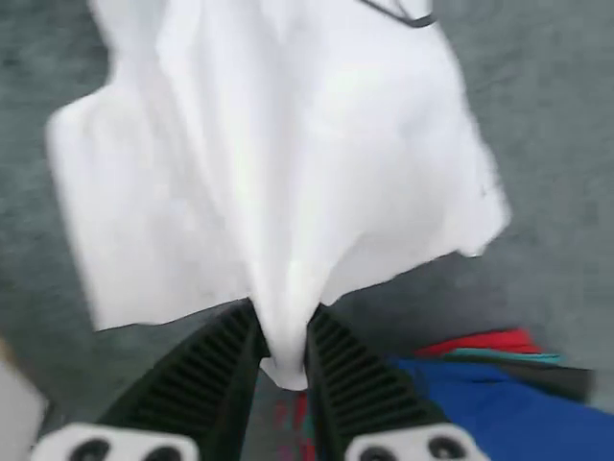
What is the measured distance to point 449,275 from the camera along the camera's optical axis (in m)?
0.283

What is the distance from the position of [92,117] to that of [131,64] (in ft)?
0.094

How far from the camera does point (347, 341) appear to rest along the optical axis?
11.0cm

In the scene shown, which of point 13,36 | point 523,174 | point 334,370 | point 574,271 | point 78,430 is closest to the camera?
point 78,430

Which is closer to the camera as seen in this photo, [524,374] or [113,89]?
[113,89]

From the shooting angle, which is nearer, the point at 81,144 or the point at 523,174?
the point at 81,144

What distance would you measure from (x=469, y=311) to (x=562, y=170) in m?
0.114

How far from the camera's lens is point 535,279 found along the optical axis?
31.0 centimetres

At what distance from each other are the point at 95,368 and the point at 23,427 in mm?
39

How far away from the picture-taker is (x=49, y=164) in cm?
19.4

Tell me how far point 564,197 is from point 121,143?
27.9 centimetres

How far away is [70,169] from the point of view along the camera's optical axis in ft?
0.645

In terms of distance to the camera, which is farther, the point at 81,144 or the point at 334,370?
the point at 81,144

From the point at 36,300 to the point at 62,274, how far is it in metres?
0.017

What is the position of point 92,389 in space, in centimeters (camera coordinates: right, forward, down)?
(-11.6, 22.6, 8.2)

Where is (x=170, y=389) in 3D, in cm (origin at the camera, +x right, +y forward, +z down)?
(-3.0, 8.8, 3.2)

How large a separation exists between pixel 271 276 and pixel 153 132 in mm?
101

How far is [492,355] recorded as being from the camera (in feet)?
0.884

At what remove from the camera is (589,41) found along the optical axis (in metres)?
0.277

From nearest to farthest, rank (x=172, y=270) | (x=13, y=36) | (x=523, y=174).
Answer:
1. (x=13, y=36)
2. (x=172, y=270)
3. (x=523, y=174)

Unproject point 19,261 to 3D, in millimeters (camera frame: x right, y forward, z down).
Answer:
(-137, 200, 14)

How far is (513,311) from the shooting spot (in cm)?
31.1

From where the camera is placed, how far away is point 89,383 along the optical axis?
225mm
